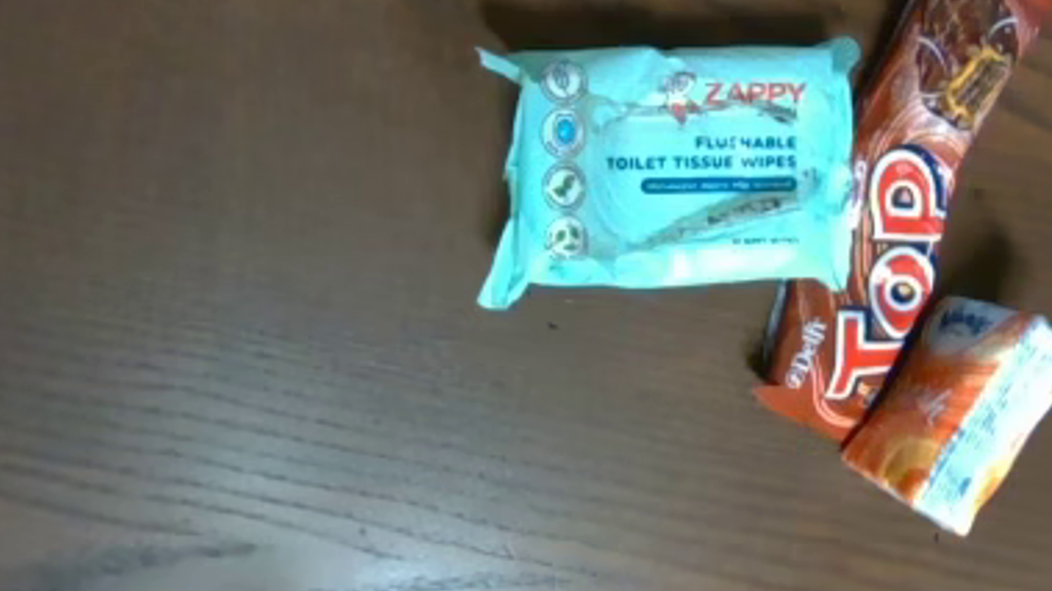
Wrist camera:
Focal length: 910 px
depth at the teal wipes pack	27.4 cm
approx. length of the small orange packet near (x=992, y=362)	7.0 cm
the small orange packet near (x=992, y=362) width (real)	4.6 cm
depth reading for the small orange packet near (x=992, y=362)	28.5 cm
